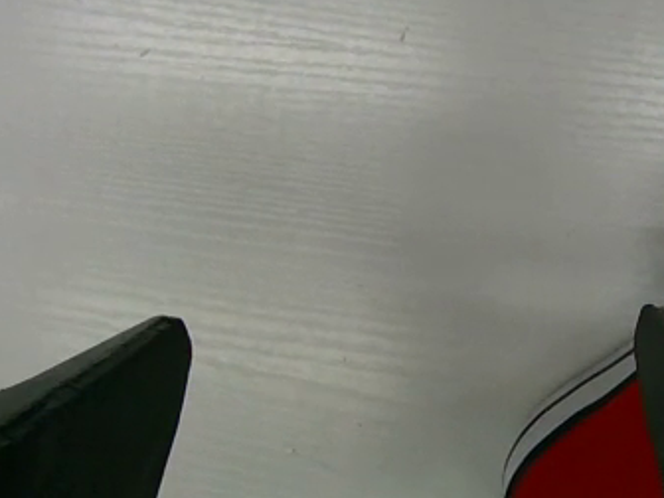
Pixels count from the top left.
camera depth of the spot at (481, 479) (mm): 256
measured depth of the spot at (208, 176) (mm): 265
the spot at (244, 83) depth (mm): 257
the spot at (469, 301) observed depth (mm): 249
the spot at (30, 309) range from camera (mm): 288
